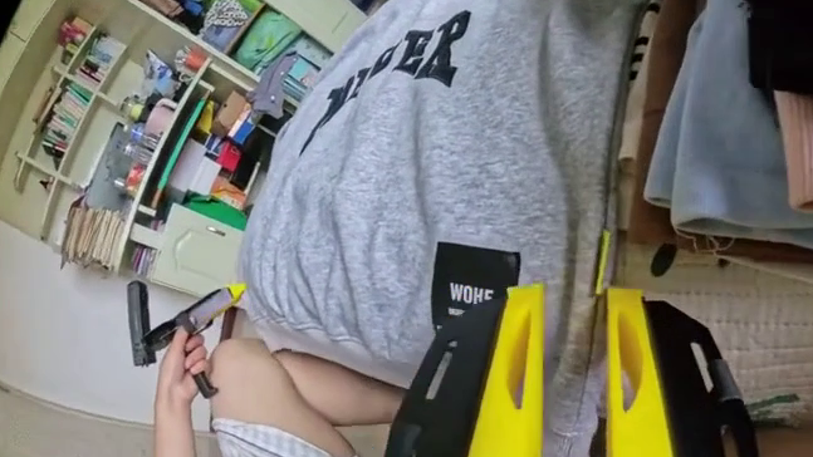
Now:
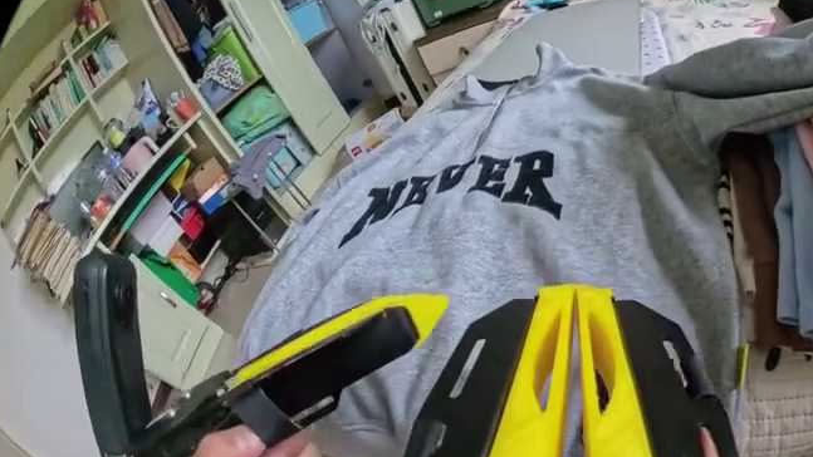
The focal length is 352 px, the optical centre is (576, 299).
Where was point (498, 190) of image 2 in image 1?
[415, 66]
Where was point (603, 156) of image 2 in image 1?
[521, 3]
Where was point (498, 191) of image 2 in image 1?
[414, 67]
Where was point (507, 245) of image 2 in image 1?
[403, 127]
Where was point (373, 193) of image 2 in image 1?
[332, 95]
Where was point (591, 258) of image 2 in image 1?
[461, 131]
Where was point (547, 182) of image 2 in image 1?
[454, 46]
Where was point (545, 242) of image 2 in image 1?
[423, 118]
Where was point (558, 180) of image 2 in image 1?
[466, 41]
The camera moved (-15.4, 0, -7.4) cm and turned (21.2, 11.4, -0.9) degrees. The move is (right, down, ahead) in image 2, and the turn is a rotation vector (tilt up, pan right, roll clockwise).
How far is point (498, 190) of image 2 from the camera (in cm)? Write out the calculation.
In image 1: (415, 66)
Lens distortion: too large to triangulate
Estimated depth ≈ 44.2 cm
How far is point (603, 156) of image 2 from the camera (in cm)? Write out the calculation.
In image 1: (521, 3)
Lens distortion: too large to triangulate
Estimated depth ≈ 43.1 cm
